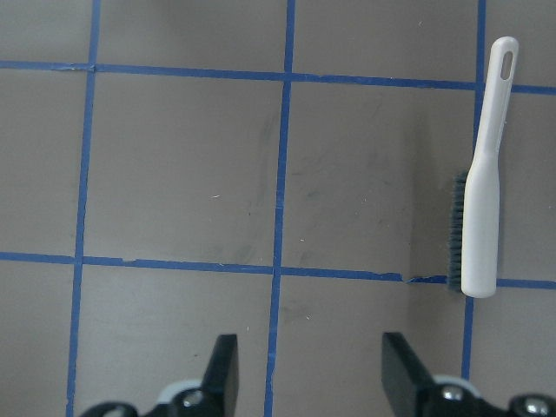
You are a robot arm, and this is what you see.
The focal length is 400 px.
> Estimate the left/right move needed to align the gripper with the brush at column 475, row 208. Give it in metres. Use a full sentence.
To be in line with the brush, the fingertips should slide 0.196 metres right.
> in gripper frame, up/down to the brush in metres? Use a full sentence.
In the wrist view, the vertical jog that puts the tool tip in line with the brush is 0.030 metres up.
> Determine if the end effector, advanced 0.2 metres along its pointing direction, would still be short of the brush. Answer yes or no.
Yes
